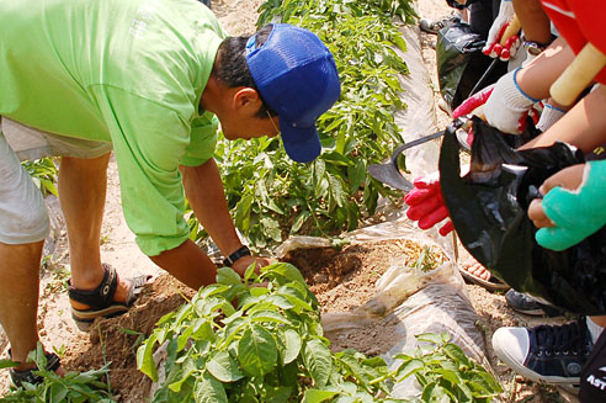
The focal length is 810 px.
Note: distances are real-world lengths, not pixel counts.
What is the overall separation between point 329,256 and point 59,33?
1234 mm

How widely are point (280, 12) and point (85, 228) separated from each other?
1914 millimetres

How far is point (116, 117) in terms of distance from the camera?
213 cm

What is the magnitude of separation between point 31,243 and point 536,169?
1.55m

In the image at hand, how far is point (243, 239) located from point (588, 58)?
186cm

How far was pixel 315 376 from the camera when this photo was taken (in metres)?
1.92

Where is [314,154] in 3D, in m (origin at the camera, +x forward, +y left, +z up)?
(2.40, -0.04, 0.14)

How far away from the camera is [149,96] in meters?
2.02

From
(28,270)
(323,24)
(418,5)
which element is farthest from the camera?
(418,5)

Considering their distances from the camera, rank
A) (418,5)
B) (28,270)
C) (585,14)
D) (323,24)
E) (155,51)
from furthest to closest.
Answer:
(418,5) > (323,24) > (28,270) > (155,51) > (585,14)

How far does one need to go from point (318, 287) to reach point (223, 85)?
915 mm

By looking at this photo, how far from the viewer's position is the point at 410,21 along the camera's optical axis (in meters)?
4.42

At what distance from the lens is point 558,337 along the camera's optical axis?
230 cm

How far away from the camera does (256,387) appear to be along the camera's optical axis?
6.34 ft

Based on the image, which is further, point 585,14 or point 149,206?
point 149,206

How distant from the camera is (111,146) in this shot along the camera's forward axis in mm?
2846

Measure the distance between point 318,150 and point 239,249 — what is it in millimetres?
452

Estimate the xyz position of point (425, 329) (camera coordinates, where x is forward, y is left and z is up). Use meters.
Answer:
(2.40, -0.36, -0.37)

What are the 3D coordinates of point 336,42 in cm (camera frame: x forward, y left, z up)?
(359, -15, 71)

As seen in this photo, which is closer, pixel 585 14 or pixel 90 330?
pixel 585 14

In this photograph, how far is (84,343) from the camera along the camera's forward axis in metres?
2.95

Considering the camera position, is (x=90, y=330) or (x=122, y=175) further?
(x=90, y=330)

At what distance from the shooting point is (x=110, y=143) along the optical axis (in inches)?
108
